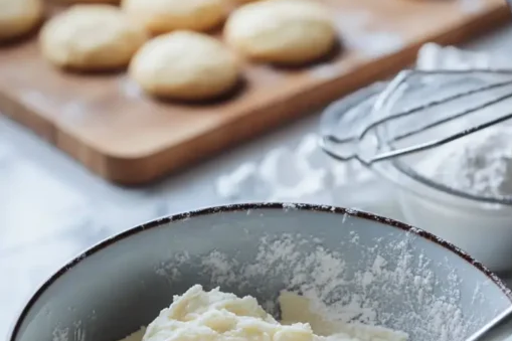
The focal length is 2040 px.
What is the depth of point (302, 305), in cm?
90.3
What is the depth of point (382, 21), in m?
1.202
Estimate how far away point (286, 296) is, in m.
0.902
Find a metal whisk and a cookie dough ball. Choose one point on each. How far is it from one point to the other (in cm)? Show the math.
Metal whisk: pixel (420, 113), depth ≈ 103.2 cm
Cookie dough ball: pixel (281, 29), depth ≈ 115.3 cm
Offset in the image plane ≈ 8.9 cm
Depth offset = 115.3 − 103.2 = 12.1 cm
Straight-line distance = √(offset in the image plane² + depth offset²) = √(8.9² + 12.1²) = 15.0 cm
